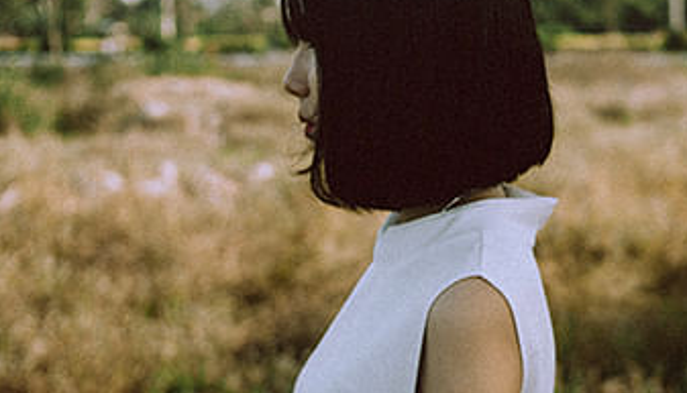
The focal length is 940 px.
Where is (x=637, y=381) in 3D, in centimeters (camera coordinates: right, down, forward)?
(134, 84, 415)

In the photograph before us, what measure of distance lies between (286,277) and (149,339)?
1.21 meters

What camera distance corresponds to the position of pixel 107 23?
29.7ft

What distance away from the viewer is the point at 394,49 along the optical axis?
1088mm

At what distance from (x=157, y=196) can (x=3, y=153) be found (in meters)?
1.15

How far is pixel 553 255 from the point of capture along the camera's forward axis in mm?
5785

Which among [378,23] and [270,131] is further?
[270,131]

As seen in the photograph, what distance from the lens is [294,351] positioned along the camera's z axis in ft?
15.7

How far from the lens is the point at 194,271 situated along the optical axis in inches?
205

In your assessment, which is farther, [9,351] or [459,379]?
[9,351]

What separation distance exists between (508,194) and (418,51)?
27cm

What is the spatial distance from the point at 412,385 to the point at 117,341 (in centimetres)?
339

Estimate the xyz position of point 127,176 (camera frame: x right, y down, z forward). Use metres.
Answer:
(-1.39, -0.13, 6.27)

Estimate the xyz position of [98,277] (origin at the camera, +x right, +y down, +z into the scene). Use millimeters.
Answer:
(-1198, 405, 4768)

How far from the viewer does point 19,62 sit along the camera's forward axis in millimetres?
5456

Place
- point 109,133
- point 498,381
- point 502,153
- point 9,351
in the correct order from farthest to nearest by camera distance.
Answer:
1. point 109,133
2. point 9,351
3. point 502,153
4. point 498,381

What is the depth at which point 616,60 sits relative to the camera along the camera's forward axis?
16.3m

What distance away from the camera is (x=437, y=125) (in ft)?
3.65

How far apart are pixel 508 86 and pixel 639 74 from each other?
632 inches

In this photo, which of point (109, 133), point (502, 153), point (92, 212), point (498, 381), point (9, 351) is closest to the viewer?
point (498, 381)

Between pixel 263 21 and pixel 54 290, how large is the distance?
2538 centimetres

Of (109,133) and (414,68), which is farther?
(109,133)

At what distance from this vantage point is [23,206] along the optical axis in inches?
191
